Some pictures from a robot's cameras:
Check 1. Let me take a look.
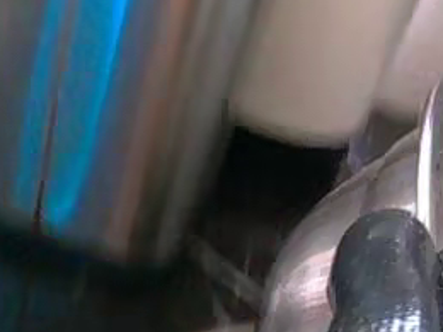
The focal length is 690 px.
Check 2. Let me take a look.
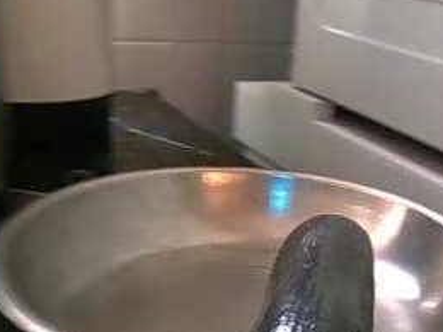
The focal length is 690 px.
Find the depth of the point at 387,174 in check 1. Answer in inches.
4.9
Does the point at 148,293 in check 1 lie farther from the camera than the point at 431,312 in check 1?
Yes
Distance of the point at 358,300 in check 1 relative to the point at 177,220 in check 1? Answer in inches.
9.2
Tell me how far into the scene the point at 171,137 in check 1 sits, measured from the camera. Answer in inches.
10.6
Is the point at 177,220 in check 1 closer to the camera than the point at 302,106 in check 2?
Yes
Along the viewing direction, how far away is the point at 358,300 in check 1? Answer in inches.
2.7
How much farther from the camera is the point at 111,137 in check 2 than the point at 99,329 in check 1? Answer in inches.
9.2
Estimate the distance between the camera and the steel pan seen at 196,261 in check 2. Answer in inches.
12.3
